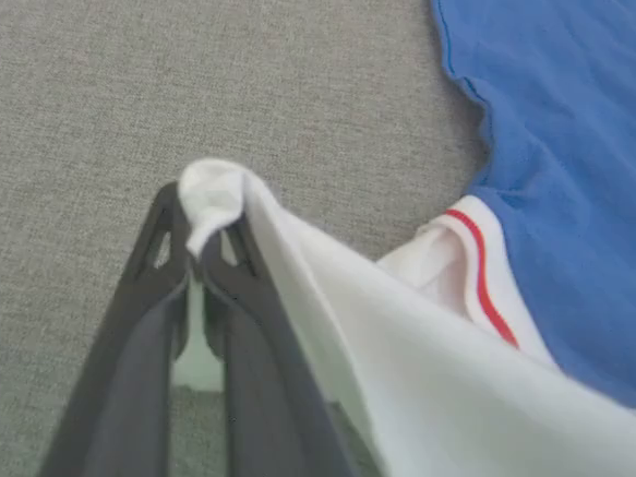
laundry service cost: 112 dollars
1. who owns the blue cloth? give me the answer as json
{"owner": null, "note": "can't tell from the photo"}
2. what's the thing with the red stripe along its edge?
it looks like a piece of white fabric, maybe a garment, with a red stripe on its trim.
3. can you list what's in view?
there's a dark gripper holding white fabric, a white piece with a red stripe, and some blue cloth, all on a grey textured surface.
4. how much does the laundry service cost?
112 dollars
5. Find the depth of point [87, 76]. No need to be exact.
About 190 mm.
